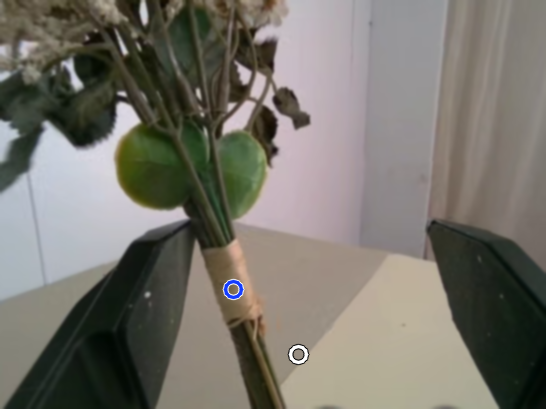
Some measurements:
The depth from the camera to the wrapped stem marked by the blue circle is 3.9 inches.
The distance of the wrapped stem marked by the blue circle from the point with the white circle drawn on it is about 12.7 inches.
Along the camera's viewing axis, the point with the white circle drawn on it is 15.2 inches out.
